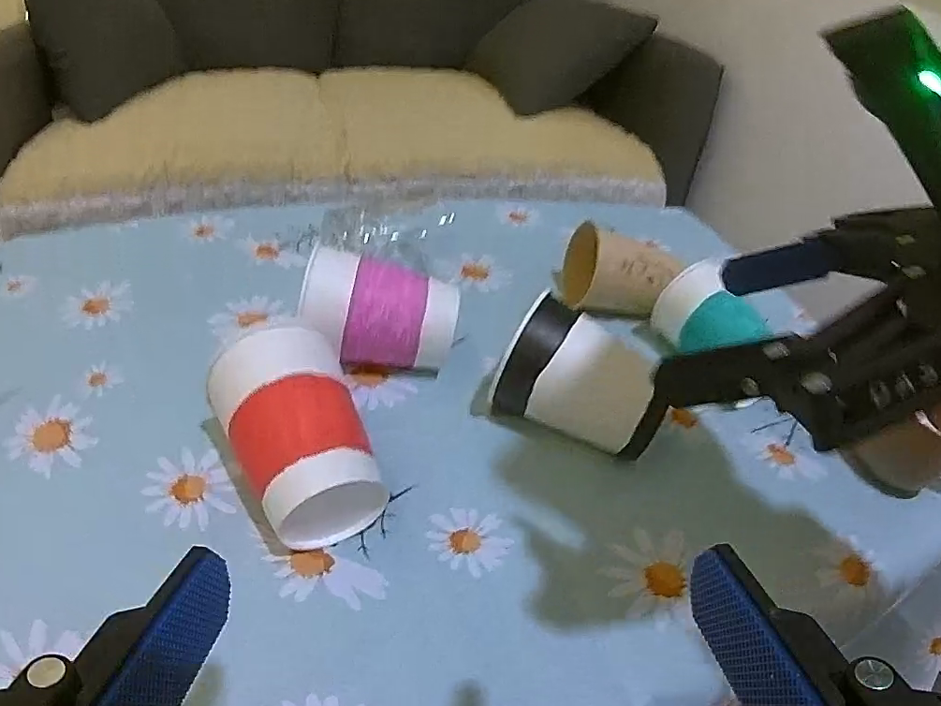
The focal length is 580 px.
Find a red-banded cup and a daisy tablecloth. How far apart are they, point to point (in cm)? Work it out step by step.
Red-banded cup: pixel (298, 435), depth ≈ 23.3 cm
Daisy tablecloth: pixel (106, 580), depth ≈ 22.1 cm
Difference across the image ≈ 11.9 cm
Depth difference = 23.3 − 22.1 = 1.2 cm
Straight-line distance = √(difference across the image² + depth difference²) = √(11.9² + 1.2²) = 12.0 cm
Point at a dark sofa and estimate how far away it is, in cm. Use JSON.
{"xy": [330, 84], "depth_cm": 99.6}
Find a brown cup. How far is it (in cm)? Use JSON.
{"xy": [625, 276], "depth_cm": 40.8}
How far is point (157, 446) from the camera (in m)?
0.285
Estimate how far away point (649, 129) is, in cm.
97.2
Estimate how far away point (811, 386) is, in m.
0.133
